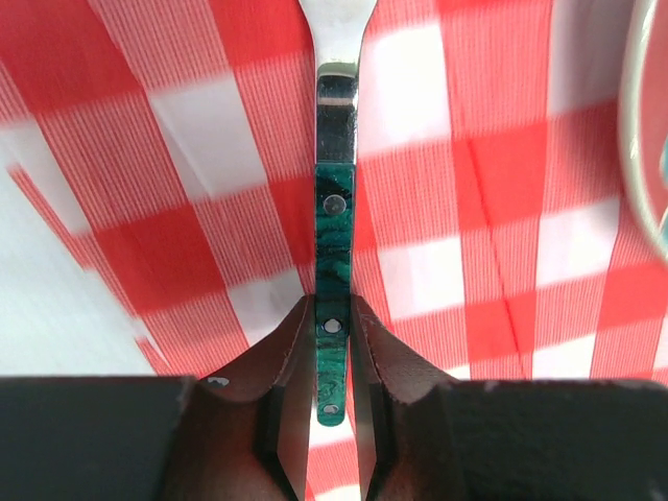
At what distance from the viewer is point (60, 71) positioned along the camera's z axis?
10.1 centimetres

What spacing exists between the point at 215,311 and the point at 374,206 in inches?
2.57

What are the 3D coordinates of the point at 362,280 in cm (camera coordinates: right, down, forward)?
(0.9, 0.8, 14.1)

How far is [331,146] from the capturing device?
0.110 meters

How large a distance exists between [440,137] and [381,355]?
6.6 cm

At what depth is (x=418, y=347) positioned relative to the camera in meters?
0.159

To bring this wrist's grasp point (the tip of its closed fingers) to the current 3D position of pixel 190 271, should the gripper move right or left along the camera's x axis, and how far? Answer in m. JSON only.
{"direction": "left", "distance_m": 0.046}

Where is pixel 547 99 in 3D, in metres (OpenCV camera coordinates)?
(0.060, -0.045, 0.115)

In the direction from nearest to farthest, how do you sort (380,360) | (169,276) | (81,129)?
(380,360) → (81,129) → (169,276)

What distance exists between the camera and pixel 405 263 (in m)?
0.139

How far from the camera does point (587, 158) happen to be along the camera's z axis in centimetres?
12.5

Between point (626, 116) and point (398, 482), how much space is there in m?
0.115

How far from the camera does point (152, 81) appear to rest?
0.343 ft

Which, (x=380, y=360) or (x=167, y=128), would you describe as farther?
(x=167, y=128)

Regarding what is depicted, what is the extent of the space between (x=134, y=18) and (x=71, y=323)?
10.0cm

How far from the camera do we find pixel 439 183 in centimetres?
12.5

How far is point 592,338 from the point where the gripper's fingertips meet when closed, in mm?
108

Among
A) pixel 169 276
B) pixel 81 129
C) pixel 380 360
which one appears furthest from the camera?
pixel 169 276

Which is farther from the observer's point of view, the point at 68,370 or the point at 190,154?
the point at 68,370

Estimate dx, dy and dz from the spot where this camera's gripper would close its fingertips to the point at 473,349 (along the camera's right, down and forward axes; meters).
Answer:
(0.056, 0.019, 0.013)

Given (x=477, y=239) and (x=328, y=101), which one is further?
(x=477, y=239)

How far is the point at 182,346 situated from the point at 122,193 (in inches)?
2.33

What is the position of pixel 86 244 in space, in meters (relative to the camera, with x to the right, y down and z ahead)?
(-0.077, -0.004, 0.125)

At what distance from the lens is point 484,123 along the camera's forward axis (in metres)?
0.117

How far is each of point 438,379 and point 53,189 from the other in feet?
0.378

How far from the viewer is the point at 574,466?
30 mm

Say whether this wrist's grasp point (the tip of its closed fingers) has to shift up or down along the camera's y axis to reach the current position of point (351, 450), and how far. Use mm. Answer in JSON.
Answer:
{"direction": "down", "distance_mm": 71}
